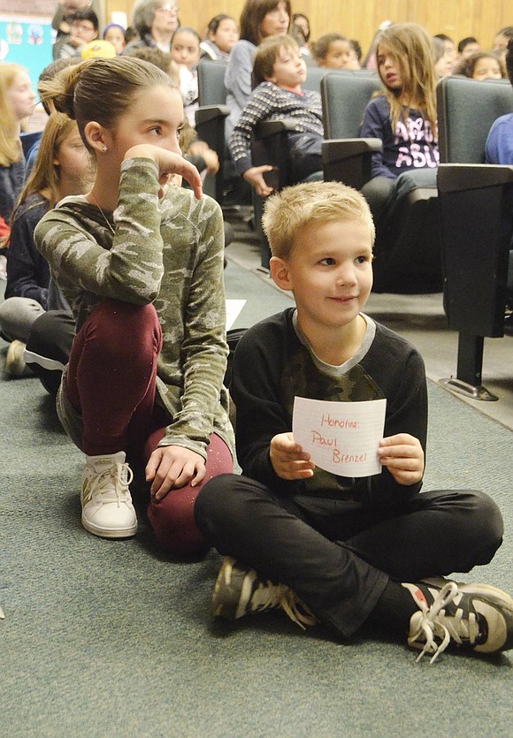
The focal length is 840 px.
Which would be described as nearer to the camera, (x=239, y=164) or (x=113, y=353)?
(x=113, y=353)

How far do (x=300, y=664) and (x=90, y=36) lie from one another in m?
4.46

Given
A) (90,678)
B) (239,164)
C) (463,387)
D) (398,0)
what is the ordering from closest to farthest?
(90,678) < (463,387) < (239,164) < (398,0)

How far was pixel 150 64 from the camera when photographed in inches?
48.4

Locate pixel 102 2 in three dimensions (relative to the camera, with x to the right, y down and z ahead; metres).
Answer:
(-1.10, -2.61, 5.97)

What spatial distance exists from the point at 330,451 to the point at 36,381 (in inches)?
51.4

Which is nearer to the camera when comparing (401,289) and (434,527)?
(434,527)

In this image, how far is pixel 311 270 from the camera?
1.03 m

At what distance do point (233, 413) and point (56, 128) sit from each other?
0.71 metres

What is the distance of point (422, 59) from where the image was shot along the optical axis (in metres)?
2.90

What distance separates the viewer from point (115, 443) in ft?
4.16

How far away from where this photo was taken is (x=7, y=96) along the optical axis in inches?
120

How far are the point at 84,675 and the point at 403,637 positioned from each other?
1.22 ft

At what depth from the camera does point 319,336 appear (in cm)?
107

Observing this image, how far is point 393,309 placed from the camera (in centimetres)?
309

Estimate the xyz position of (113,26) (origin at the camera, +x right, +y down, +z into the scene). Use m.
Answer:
(-0.87, -2.08, 5.09)

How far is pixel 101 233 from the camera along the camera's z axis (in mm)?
1271

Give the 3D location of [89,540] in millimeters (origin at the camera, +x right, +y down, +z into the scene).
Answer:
(-245, 252, 1229)

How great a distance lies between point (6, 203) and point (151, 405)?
2073mm

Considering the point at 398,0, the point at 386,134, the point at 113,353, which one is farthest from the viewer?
the point at 398,0

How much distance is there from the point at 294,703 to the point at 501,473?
819mm

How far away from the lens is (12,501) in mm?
1356

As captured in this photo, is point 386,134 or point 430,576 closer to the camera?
point 430,576
